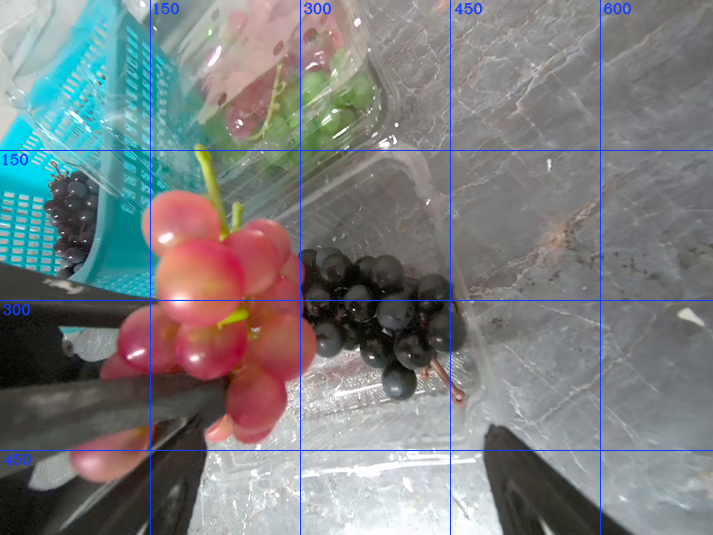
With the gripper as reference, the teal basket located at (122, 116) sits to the left.
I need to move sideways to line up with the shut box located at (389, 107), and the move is 0.027 meters to the right.
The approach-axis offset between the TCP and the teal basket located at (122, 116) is 0.169 meters.
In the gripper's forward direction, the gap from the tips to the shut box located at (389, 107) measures 0.182 meters.
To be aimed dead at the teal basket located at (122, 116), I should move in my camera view up.
